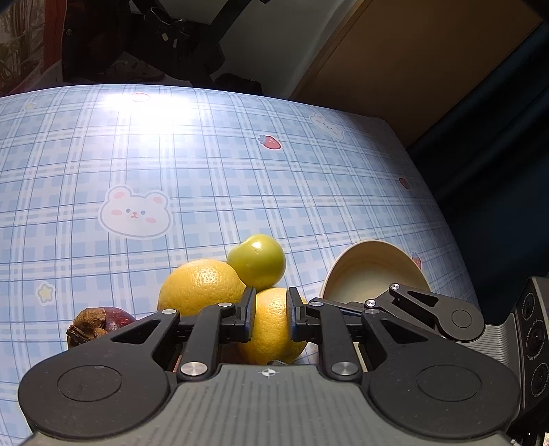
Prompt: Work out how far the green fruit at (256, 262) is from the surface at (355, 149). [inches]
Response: 11.7 inches.

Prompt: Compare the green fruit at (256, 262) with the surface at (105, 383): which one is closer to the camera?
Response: The surface at (105, 383).

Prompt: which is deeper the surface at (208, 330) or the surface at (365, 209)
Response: The surface at (365, 209).

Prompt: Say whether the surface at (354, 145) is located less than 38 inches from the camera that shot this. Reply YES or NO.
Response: YES.

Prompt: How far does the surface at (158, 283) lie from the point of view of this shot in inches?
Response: 7.1 inches.

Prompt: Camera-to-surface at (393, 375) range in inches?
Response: 2.1 inches.

